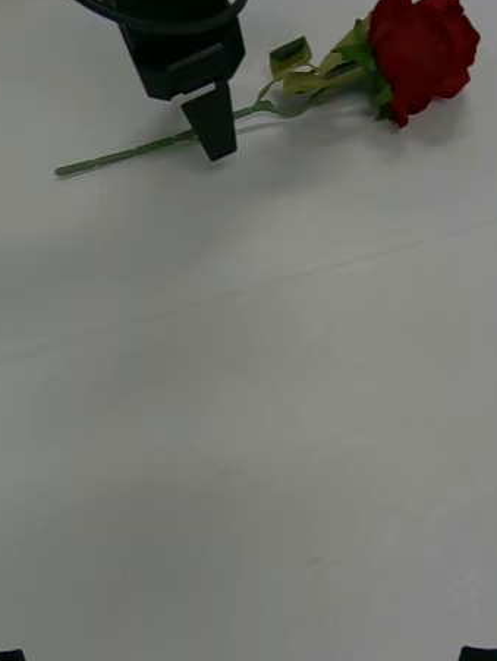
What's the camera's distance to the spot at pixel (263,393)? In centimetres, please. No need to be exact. 35 cm
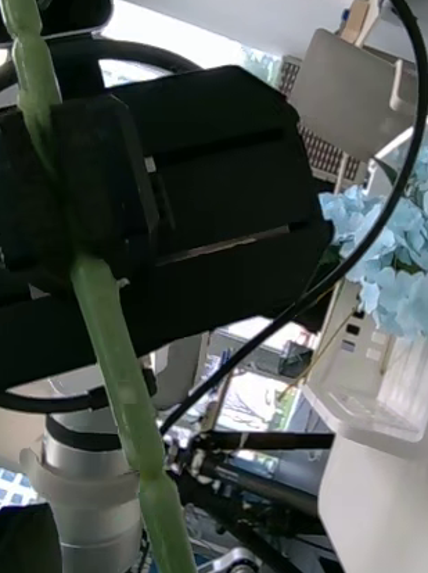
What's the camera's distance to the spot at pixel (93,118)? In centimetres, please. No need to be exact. 7 cm
